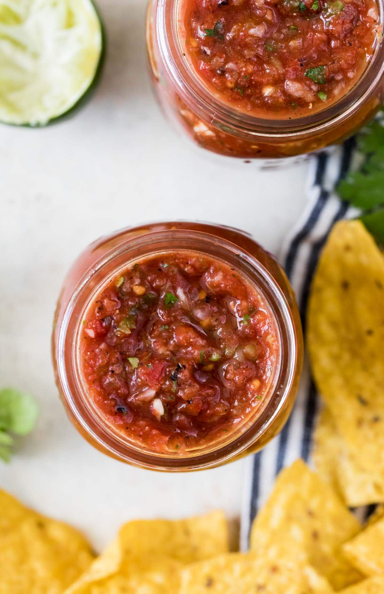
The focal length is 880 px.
Exceeds 5.6 cm in width: the glass mason jar at <162, 243>? Write 1 for yes and 0 for no. 1
What would you say the width of the tortilla chip at <307, 525> is? Give it in cm. 4.6 cm
From this vantage point, how far off is the glass mason jar at <162, 243>? Give it in cm. 26.8 cm
